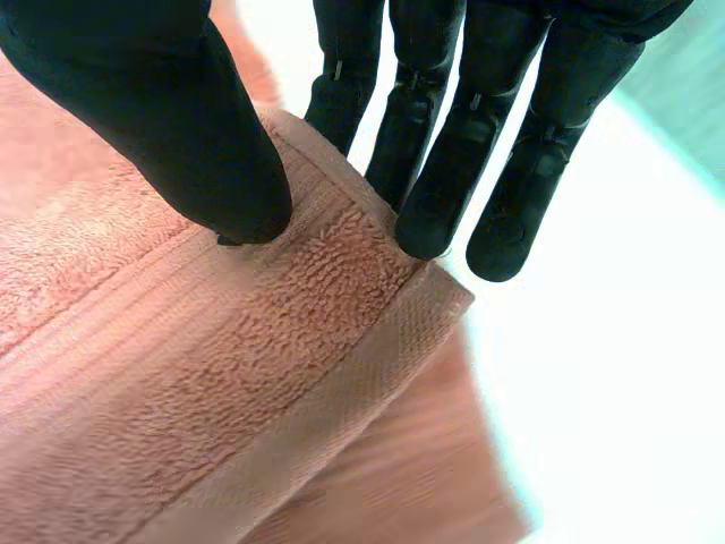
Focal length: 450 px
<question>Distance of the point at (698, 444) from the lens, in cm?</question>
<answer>About 23.4 cm.</answer>
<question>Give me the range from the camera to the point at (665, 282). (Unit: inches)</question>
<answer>It's roughly 12.2 in from the lens.</answer>
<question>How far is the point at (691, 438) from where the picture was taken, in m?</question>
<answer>About 0.235 m.</answer>
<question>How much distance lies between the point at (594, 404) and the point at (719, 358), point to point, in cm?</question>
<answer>Around 12.3 cm, point to point.</answer>
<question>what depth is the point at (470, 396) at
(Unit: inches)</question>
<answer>Roughly 8.2 in.</answer>
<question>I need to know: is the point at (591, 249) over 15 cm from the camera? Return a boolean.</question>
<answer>True</answer>
